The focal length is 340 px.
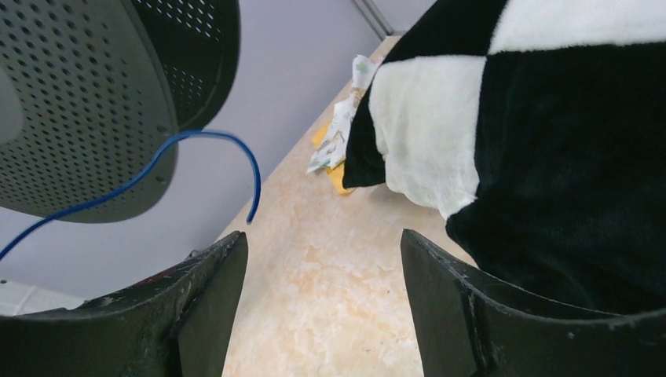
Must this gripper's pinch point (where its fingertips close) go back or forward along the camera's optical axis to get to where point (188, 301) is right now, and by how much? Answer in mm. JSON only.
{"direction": "back", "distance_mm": 63}

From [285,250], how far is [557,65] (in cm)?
49.1

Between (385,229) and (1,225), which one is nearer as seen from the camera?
(385,229)

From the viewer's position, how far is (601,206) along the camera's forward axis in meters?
0.16

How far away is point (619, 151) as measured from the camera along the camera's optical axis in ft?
0.49

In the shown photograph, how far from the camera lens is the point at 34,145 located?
12.9cm

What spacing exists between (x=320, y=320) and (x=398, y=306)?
4.66 inches

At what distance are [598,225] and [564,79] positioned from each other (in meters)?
0.07

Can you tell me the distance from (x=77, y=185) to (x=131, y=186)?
0.081ft

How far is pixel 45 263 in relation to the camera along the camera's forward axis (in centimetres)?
73.2

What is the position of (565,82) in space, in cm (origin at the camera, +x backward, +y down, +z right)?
(-17.1, -5.5, 11.8)

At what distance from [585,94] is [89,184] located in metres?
0.23

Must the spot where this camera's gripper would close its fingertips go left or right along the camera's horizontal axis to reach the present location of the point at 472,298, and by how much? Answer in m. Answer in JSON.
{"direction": "right", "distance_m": 0.037}

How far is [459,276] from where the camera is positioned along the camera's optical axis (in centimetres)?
9.4

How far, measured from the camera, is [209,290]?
100 millimetres

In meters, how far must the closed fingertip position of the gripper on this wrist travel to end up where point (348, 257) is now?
0.34

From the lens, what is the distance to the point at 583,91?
16.3 cm

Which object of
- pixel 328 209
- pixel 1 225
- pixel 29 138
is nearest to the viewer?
pixel 29 138

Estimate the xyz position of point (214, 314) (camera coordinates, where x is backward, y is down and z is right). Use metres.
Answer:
(-0.105, 0.038, -0.037)

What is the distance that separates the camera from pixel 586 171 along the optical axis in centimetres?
16.6

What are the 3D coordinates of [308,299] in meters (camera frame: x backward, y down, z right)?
(-0.484, 0.155, -0.036)

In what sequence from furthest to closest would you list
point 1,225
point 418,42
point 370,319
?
point 1,225 > point 370,319 > point 418,42

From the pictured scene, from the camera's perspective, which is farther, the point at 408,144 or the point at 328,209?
the point at 328,209

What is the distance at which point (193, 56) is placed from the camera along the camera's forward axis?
169 millimetres

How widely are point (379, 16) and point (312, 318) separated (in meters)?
0.71

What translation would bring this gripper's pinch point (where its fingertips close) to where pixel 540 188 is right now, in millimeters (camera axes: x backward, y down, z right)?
(-42, -22, 121)

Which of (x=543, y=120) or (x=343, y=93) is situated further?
(x=343, y=93)
